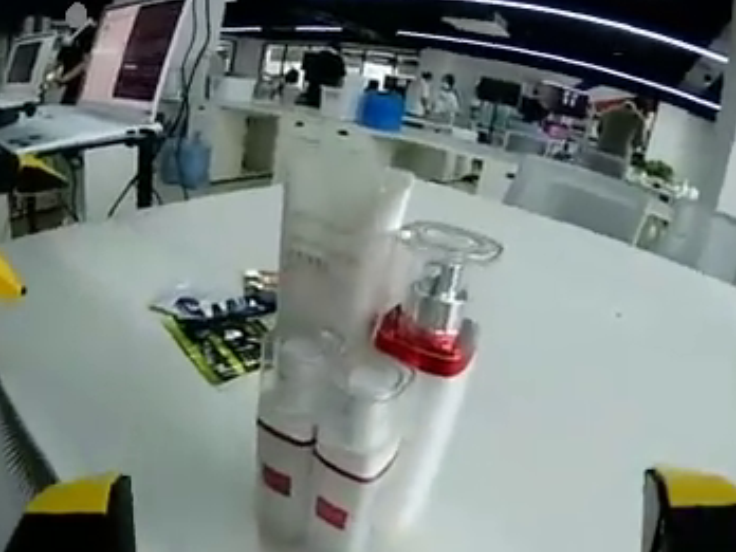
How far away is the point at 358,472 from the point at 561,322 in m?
0.423

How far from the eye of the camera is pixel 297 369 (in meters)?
0.160

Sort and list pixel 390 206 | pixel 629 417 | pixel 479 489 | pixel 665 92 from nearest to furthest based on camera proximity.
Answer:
pixel 390 206 → pixel 479 489 → pixel 629 417 → pixel 665 92

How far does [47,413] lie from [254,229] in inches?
17.12

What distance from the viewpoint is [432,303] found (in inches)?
6.46

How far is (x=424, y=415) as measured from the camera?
0.549 feet

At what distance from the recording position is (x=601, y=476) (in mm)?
264

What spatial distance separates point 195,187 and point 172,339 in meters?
3.386

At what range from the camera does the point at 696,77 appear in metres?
3.771

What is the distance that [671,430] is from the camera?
31.7cm

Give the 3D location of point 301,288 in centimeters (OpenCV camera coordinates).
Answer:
(-2.8, 0.5, 18.6)

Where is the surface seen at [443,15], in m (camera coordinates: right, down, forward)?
(0.889, -3.211, 4.766)

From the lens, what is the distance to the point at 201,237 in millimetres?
575

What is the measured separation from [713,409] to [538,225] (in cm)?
69.3

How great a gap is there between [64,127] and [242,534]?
0.698 meters

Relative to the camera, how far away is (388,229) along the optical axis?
6.48 inches

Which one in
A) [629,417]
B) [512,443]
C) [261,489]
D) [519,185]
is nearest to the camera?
[261,489]

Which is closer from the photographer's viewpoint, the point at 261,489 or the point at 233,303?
the point at 261,489

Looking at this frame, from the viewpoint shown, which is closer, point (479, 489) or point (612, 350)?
point (479, 489)

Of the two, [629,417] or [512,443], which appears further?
[629,417]

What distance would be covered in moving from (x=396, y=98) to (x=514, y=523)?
119.11 inches

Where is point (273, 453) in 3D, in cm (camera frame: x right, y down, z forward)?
(-4.0, 7.4, 17.3)

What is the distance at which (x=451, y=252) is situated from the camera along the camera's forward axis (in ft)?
0.522
